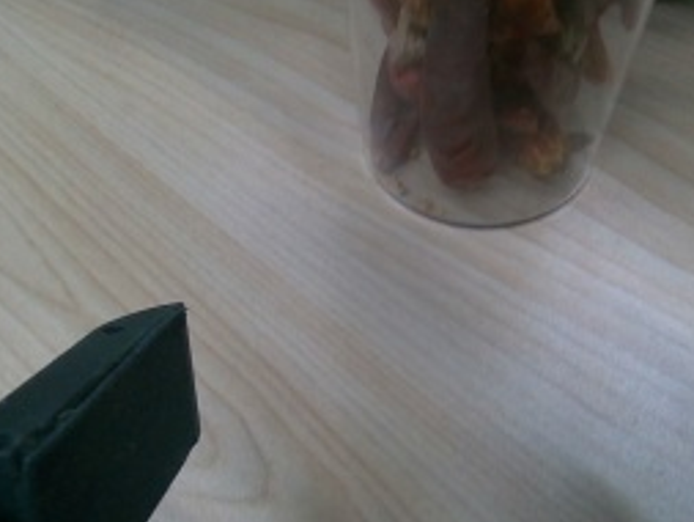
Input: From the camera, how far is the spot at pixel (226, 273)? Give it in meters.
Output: 0.150 m
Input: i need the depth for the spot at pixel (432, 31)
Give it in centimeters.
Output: 11.0 cm
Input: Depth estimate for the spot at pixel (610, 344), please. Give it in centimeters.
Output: 12.8 cm
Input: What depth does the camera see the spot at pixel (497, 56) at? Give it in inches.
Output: 4.3 in
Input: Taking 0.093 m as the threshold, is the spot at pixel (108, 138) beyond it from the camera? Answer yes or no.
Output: yes
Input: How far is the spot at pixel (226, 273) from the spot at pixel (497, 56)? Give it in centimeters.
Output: 8.1 cm
